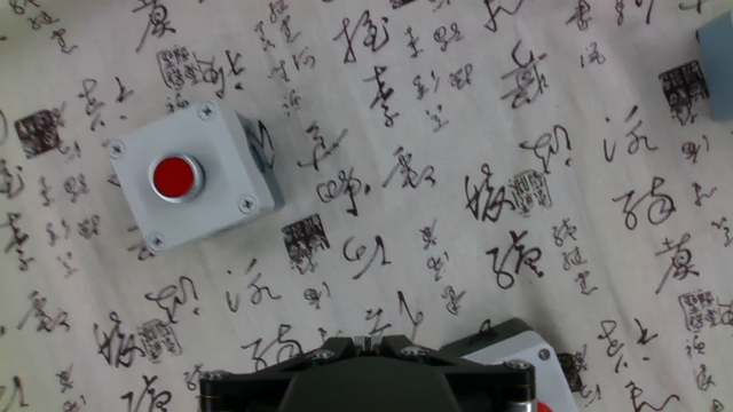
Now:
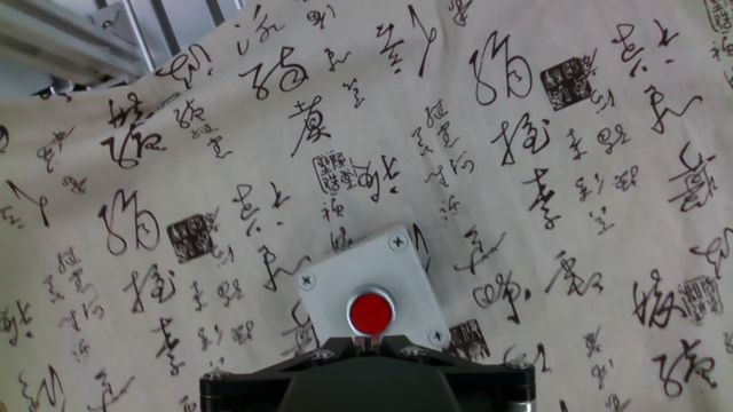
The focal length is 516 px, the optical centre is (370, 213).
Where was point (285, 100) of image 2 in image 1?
out of view
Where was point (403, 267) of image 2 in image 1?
[215, 137]
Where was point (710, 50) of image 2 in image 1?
out of view
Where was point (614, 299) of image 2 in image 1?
[447, 192]
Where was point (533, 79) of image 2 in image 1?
out of view
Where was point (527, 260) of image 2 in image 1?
[367, 155]
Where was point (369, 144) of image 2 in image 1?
[213, 39]
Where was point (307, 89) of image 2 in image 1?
out of view
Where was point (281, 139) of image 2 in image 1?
[125, 33]
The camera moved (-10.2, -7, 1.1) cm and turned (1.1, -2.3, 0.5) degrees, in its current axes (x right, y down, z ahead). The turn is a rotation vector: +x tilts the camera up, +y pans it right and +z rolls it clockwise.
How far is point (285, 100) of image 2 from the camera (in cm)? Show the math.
Same point in image 1: out of view, so can't triangulate
Depth ~ 37.7 cm
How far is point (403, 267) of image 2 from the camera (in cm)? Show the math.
Same point in image 1: (215, 137)
Lens distortion: small
Corrected for the turn = (215, 137) rotated by (-1.1, 2.3, -0.5) degrees = (237, 149)
Disparity in x = 237 - 403 = -166 px
Pixels from centre = 237 - 370 = -133 px
Depth = (focal length * move right - pixels from centre * move ahead) / disparity = (516 * (-10.2) - (-133) * 1.1) / (-166) = (-5263.2 - (-146.3)) / (-166) = -5116.9 / (-166) = 30.8 cm
